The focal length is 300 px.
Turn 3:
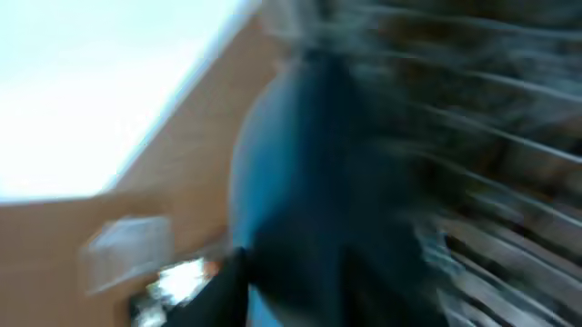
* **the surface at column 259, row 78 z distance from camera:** 44.6 cm
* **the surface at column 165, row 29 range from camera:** 47.1 cm
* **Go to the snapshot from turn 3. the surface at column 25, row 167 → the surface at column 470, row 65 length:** 98.6 cm
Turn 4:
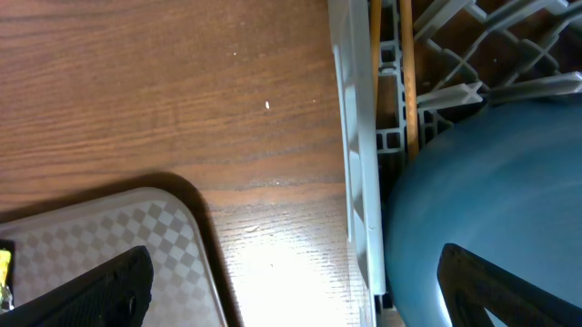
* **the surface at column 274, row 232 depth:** 27.1 cm
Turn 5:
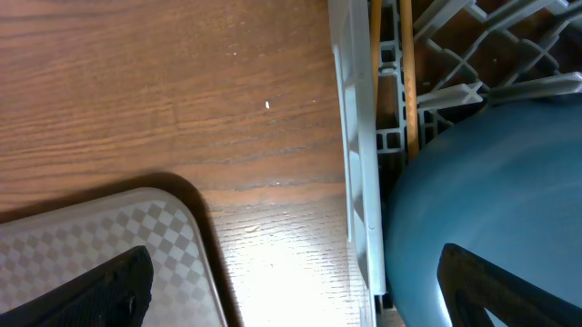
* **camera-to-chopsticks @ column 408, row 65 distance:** 21.5 cm
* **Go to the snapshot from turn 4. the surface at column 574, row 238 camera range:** 13.6 cm
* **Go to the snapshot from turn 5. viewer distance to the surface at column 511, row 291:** 6.5 cm
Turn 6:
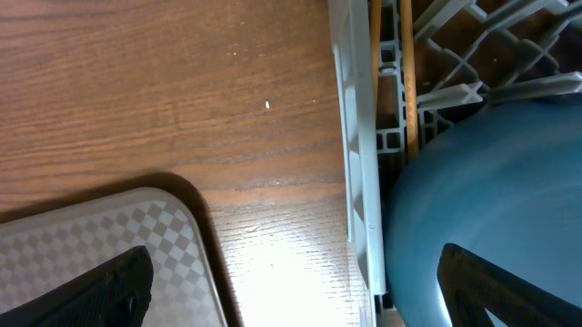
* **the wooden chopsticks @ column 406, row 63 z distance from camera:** 21.6 cm
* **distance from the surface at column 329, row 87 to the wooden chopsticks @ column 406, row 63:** 6.2 cm
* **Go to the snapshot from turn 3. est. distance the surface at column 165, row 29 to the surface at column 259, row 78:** 17.8 cm
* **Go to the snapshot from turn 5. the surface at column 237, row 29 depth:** 25.4 cm
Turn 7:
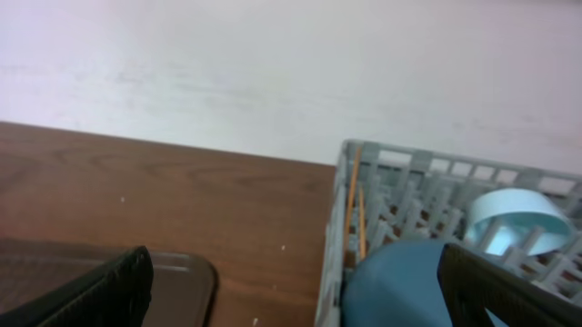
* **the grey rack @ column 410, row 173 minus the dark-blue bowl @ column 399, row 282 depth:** 26.6 cm
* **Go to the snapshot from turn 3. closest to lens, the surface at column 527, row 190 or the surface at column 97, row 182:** The surface at column 527, row 190
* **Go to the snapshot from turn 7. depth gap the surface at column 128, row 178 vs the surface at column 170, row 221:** 8.5 cm
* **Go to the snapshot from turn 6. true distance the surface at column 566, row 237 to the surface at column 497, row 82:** 13.7 cm
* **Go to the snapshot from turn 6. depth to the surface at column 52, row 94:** 28.4 cm
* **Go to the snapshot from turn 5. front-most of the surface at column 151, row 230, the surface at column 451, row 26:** The surface at column 451, row 26
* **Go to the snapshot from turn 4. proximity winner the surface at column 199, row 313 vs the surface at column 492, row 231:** The surface at column 492, row 231
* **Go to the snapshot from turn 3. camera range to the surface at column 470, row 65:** 24.0 cm
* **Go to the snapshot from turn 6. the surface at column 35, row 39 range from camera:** 27.9 cm
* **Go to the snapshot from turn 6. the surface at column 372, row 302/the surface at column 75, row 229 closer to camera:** The surface at column 372, row 302
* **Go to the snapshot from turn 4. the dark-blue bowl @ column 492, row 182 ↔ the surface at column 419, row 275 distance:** 6.4 cm
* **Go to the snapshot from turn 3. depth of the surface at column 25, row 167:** 75.9 cm
